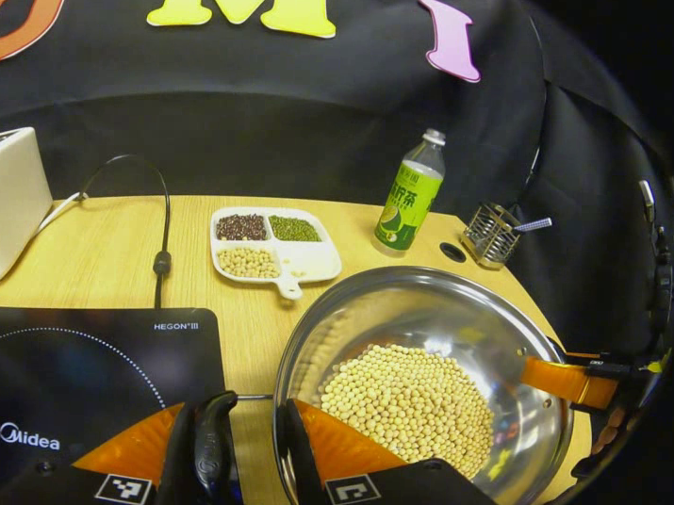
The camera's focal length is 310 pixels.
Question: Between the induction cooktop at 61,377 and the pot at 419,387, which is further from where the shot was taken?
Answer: Measured from the camera, the farther of the pot at 419,387 and the induction cooktop at 61,377 is the pot.

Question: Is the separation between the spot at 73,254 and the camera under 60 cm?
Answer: Yes.

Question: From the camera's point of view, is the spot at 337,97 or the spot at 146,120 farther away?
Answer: For the spot at 146,120 versus the spot at 337,97, the deeper object is the spot at 337,97.

